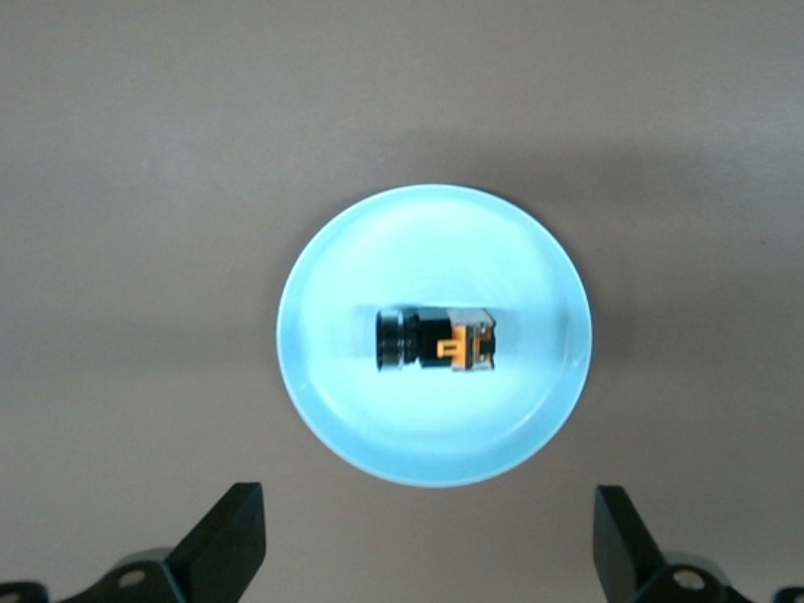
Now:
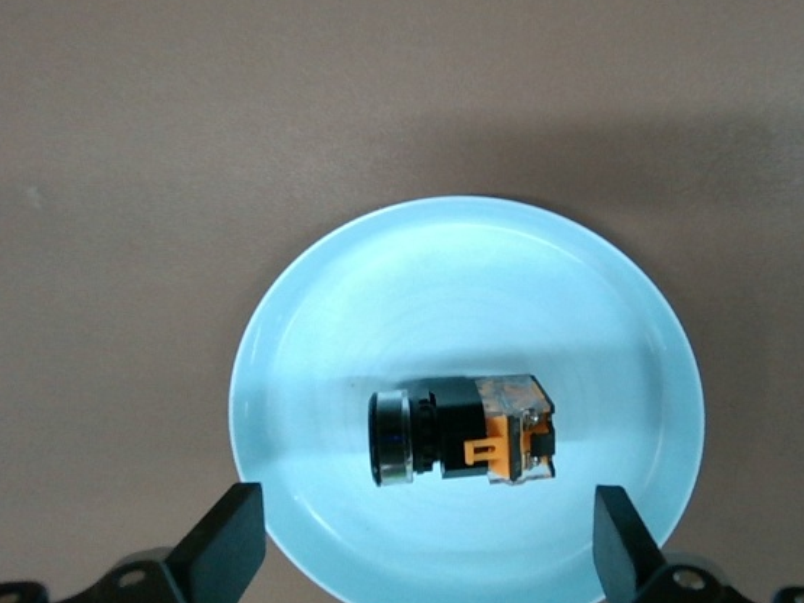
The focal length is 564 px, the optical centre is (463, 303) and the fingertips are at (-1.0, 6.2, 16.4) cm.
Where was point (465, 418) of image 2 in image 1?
[439, 328]
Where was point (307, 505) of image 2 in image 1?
[326, 395]
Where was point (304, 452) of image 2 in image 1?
[324, 357]
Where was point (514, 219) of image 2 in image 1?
[478, 203]
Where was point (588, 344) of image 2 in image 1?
[521, 289]
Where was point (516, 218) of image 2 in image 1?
[479, 202]
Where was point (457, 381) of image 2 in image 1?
[433, 308]
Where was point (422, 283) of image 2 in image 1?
[413, 241]
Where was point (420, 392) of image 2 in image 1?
[409, 312]
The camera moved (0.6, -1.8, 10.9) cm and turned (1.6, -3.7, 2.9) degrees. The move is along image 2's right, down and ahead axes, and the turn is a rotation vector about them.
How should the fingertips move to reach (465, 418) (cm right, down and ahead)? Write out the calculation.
Match in image 1: (439, 328)
Lens distortion: small
With the camera's turn undone = (439, 328) rotated by (-1.6, 3.7, -2.9) degrees = (477, 344)
Parallax in y = 344 − 418 = -74 px
Pixels from centre = 344 − 303 = 41 px
Depth = (focal length × move down − pixels from centre × move ahead) ÷ parallax = (564 × (-1.8) − 41 × 10.9) ÷ (-74) = (-1015.2 − 446.9) ÷ (-74) = -1462.1 ÷ (-74) = 19.8 cm
Right of the camera = (x − centre x) × depth ÷ focal length = (465 − 463) × 19.8 ÷ 564 = 0.1 cm
Down from the camera = (y − centre y) × depth ÷ focal length = (418 − 303) × 19.8 ÷ 564 = 4.0 cm
Offset = (right, down, depth) − fingertips = (0.1, 4.0, 19.8) − (-1.0, 6.2, 16.4) = (1.1, -2.2, 3.4) cm
Would closing now pinch that exact spot? no
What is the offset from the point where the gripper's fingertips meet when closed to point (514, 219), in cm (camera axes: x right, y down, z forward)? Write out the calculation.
Match in image 1: (478, 203)
Lens distortion: small
With the camera's turn undone = (478, 203) rotated by (-1.6, 3.7, -2.9) degrees = (510, 217)
Parallax in x = 510 − 514 = -4 px, too small to triangulate
Estimated depth ≈ 20.1 cm
Right of the camera = (x − centre x) × depth ÷ focal length = (514 − 463) × 20.1 ÷ 564 = 1.8 cm
Down from the camera = (y − centre y) × depth ÷ focal length = (219 − 303) × 20.1 ÷ 564 = -3.0 cm
Offset = (right, down, depth) − fingertips = (1.8, -3.0, 20.1) − (-1.0, 6.2, 16.4) = (2.8, -9.2, 3.7) cm
Would closing now pinch that exact spot? no
